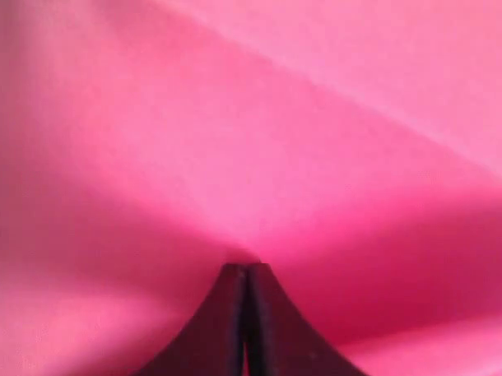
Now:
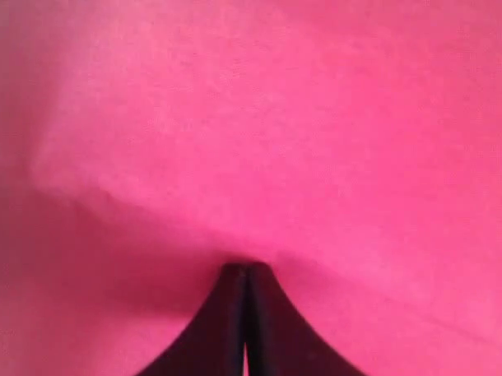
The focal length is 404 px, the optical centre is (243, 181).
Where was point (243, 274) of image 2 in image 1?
on the gripper
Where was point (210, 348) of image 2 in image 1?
on the gripper
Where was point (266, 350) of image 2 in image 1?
on the gripper
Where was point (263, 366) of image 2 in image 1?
on the gripper
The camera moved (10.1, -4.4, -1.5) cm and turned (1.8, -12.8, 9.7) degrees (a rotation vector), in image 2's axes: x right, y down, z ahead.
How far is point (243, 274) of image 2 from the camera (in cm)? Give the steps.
In image 1: it moves with the camera, so can't triangulate
Estimated depth ≈ 10.8 cm
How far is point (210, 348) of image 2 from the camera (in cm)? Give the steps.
In image 1: it moves with the camera, so can't triangulate
Estimated depth ≈ 7.4 cm
